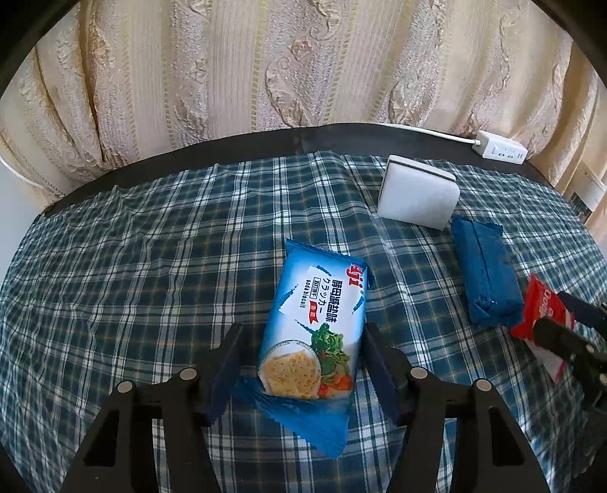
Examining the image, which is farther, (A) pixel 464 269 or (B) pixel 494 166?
(B) pixel 494 166

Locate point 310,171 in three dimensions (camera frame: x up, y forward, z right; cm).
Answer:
(9.3, 21.7, 0.6)

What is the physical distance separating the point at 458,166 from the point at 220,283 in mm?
325

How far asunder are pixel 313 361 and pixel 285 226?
0.108 metres

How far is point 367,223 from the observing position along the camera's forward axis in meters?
0.172

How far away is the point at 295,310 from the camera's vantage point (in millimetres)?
112

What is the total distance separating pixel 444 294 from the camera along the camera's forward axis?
0.460 feet

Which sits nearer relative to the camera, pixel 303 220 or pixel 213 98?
pixel 303 220

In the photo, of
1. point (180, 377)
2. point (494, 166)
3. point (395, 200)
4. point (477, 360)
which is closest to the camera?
point (180, 377)

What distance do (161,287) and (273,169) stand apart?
158 mm

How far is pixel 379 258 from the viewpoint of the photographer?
15.3cm

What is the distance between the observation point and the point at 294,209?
18.7 cm

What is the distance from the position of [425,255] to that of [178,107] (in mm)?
323

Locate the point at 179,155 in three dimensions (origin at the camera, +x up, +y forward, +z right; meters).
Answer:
(0.153, 0.262, -0.173)

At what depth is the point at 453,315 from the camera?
13.0 centimetres

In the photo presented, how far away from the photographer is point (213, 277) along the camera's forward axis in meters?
0.150

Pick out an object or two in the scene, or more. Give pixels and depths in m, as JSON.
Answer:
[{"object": "cracker packet", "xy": [315, 334], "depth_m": 0.105}]

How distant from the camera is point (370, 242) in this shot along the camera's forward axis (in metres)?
0.161
